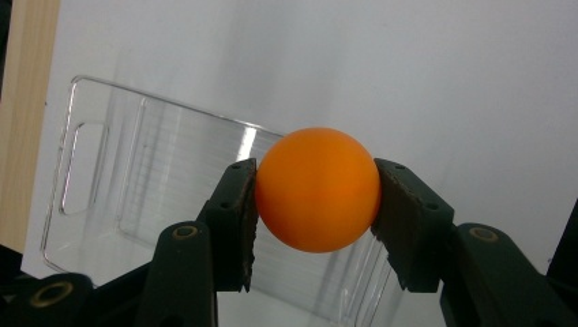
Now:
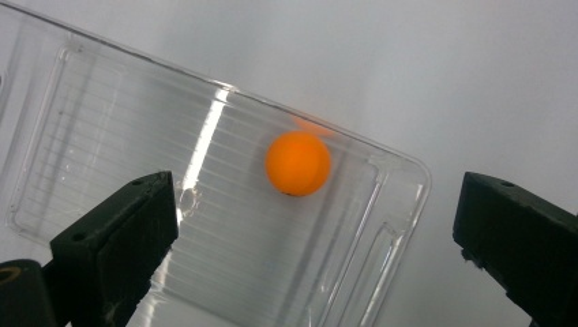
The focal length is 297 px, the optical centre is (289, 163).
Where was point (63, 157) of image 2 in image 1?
[148, 178]
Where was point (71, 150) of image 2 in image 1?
[153, 173]
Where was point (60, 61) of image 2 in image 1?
[140, 108]
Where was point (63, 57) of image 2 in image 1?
[142, 105]
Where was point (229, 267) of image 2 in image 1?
[275, 256]
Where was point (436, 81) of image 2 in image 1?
[432, 94]
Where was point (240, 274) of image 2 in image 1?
[283, 261]
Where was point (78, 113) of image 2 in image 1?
[155, 145]
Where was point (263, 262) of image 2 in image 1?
[301, 251]
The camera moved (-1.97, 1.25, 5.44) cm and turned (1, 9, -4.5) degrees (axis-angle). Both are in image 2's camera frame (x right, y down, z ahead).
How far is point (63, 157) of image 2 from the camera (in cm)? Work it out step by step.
In image 1: (148, 178)
Lens distortion: small
Corrected for the turn = (148, 178) rotated by (-1, -9, 4.5) degrees = (85, 171)
Parallax in x = 85 − 63 = 22 px
Pixels from centre = 85 − 289 = -204 px
Depth = (focal length × move right − pixels from centre × move ahead) ÷ parallax = (297 × (-1.97) − (-204) × 5.44) ÷ 22 = (-585.09 − (-1109.76)) ÷ 22 = 524.67 ÷ 22 = 23.8 cm
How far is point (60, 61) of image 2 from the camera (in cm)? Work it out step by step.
In image 1: (140, 108)
Lens distortion: small
Corrected for the turn = (140, 108) rotated by (-1, -9, 4.5) degrees = (82, 94)
Parallax in y = 94 − 61 = 33 px
Pixels from centre = 94 − 163 = -69 px
Depth = (focal length × move down − pixels from centre × move ahead) ÷ parallax = (297 × 1.25 − (-69) × 5.44) ÷ 33 = (371.25 − (-375.36)) ÷ 33 = 746.61 ÷ 33 = 22.6 cm
